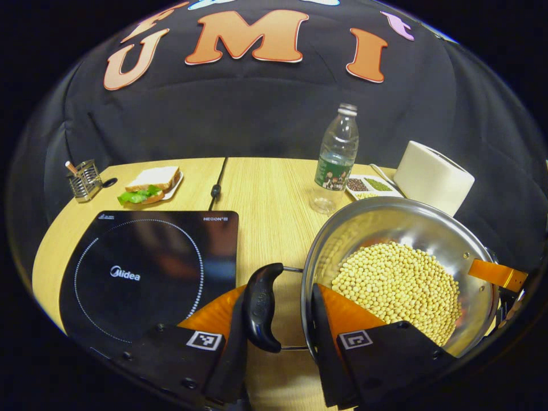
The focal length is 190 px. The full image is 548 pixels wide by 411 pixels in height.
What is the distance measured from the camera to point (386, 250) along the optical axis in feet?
0.672

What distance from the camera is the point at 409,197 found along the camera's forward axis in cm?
39.4

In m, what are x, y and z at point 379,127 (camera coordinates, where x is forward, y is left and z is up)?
(0.570, -0.413, 0.349)

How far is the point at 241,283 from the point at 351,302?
5.93 inches

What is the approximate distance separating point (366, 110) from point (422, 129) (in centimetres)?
30.3

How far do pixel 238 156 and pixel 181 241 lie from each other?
0.486m

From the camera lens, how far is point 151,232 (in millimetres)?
208

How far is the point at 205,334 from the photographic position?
0.063m

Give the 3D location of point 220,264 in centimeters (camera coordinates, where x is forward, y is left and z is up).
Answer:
(18.5, 5.9, -7.3)

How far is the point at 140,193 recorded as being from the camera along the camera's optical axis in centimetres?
30.2

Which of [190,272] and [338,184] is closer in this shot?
[190,272]

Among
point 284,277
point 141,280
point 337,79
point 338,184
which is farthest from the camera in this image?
point 337,79

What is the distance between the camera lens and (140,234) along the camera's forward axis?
0.201m

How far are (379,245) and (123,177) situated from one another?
26.26 inches

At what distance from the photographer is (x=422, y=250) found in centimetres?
19.4

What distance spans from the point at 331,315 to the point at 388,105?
30.26 inches

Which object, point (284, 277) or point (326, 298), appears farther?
point (284, 277)

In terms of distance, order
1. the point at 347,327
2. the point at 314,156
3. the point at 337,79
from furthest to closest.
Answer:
1. the point at 314,156
2. the point at 337,79
3. the point at 347,327

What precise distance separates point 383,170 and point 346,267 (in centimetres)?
56.7

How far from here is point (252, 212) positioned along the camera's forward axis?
1.101 feet

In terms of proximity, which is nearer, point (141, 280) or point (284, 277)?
point (141, 280)

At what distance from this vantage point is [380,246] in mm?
209

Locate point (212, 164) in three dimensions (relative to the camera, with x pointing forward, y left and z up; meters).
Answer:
(0.511, 0.185, 0.140)
